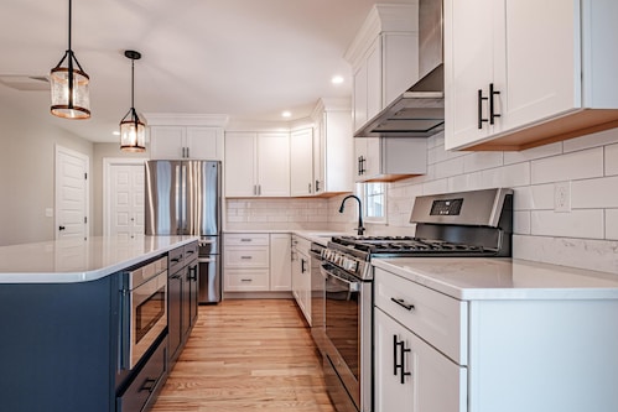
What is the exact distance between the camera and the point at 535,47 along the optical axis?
3.57 ft

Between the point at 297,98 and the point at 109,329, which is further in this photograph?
the point at 297,98

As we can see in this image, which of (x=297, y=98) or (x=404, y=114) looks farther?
(x=297, y=98)

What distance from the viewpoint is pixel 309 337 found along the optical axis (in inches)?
127

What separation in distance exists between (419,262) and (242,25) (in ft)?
6.59

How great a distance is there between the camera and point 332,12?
244 cm

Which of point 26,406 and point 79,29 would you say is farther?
point 79,29

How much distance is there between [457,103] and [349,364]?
1.21 metres

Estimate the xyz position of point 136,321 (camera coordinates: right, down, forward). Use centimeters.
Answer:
(-75, 50, 153)

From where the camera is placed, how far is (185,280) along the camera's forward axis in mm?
2746

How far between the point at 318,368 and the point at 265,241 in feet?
7.47

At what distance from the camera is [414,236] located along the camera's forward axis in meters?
2.48

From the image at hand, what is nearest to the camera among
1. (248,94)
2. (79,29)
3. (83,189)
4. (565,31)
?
(565,31)

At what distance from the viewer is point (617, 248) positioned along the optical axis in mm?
1192

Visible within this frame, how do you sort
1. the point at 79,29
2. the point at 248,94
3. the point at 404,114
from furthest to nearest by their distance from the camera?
1. the point at 248,94
2. the point at 79,29
3. the point at 404,114

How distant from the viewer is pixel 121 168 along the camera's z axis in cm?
630

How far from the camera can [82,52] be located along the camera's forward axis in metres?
2.80

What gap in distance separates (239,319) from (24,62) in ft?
9.84

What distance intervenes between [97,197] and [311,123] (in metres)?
4.06

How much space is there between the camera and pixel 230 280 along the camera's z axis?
4.61m

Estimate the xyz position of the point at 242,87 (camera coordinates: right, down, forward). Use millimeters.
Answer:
(-674, -1176, 3662)

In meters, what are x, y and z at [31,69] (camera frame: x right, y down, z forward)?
(-2.44, -1.20, 3.08)

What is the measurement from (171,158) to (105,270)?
3.59 m
